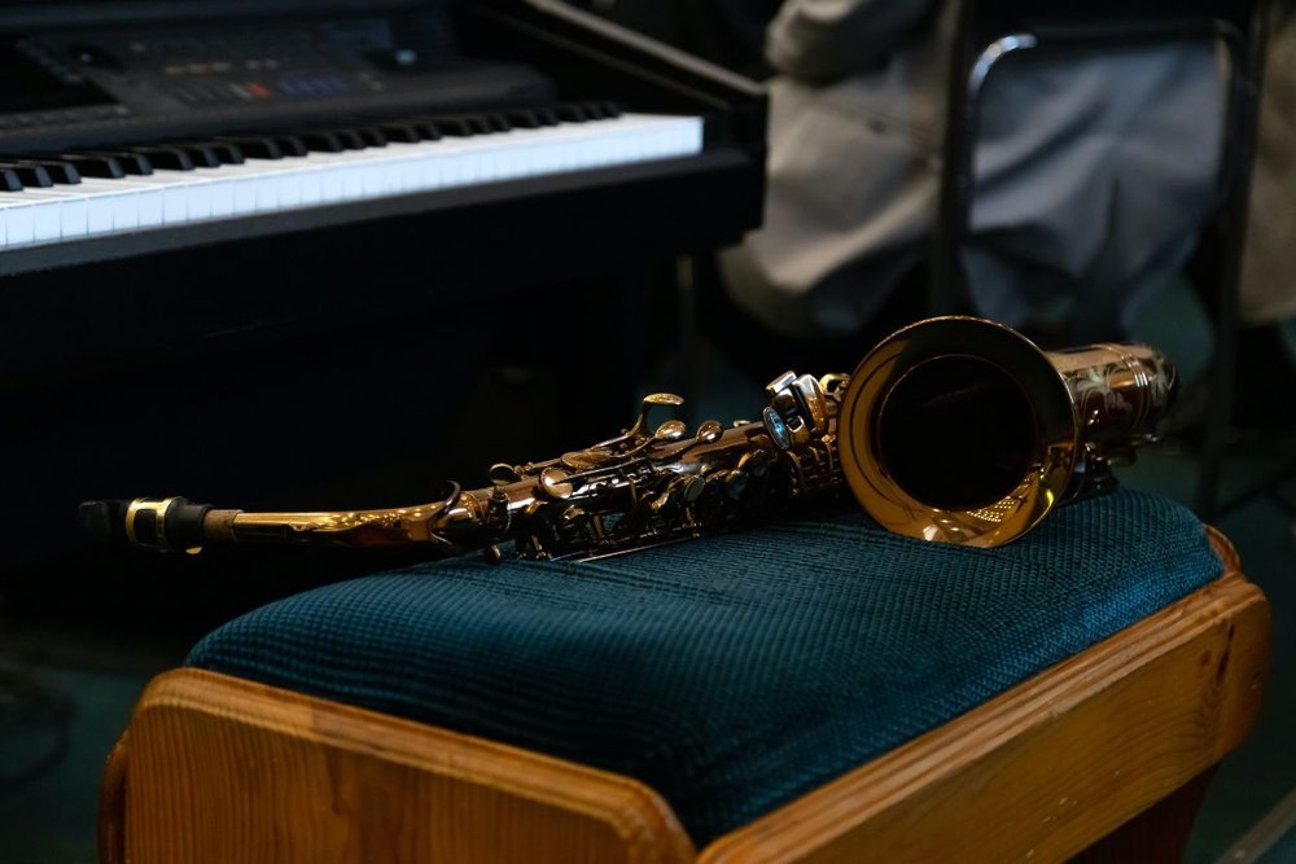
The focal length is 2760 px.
Question: How long is it, the teal cushion at (726, 645)? No need to be exact.
Answer: I'd say 0.5 meters.

Question: Is the saxophone mouthpiece at (148, 522) small enough across to fit a 0.057 meters opening?
Answer: yes

Question: What's the length of the vector from the saxophone mouthpiece at (148, 522) to the teal cushion at (726, 645)? No need to be exact.
Answer: Around 0.4 meters.

